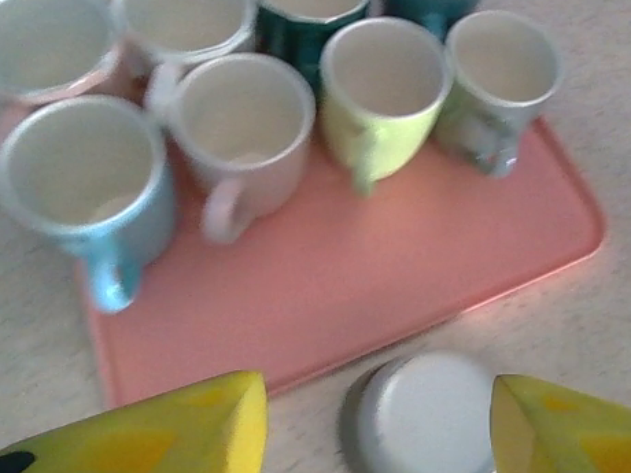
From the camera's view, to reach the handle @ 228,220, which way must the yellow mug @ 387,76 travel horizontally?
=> Left.
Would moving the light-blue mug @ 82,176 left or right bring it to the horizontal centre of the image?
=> Right.
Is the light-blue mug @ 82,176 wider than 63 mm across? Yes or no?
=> Yes.
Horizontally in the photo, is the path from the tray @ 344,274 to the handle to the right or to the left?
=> Left.
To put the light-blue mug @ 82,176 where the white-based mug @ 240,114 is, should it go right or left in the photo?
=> Right.
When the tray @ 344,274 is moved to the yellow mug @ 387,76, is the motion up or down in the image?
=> Up.
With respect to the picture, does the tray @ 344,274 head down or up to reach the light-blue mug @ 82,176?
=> Up.
